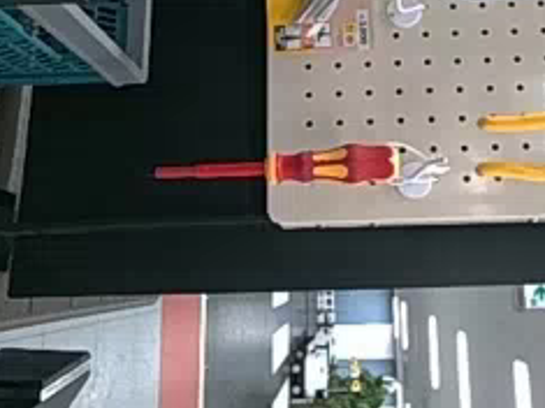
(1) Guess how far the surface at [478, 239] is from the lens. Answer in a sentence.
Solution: From the viewpoint of this photo, the surface at [478, 239] is 17.9 in away.
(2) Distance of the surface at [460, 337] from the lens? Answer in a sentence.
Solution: The picture puts the surface at [460, 337] at a depth of 107.9 in.
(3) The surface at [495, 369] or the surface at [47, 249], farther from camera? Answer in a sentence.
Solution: Given the surface at [495, 369] and the surface at [47, 249], the farther one from the lens is the surface at [495, 369].
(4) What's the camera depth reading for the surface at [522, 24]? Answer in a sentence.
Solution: In this image, the depth of the surface at [522, 24] is roughly 18.1 in.
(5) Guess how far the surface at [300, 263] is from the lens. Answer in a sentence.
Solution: From the lens, the surface at [300, 263] is about 18.7 in away.
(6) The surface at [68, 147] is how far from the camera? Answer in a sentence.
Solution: The camera sees the surface at [68, 147] at a depth of 20.3 in.
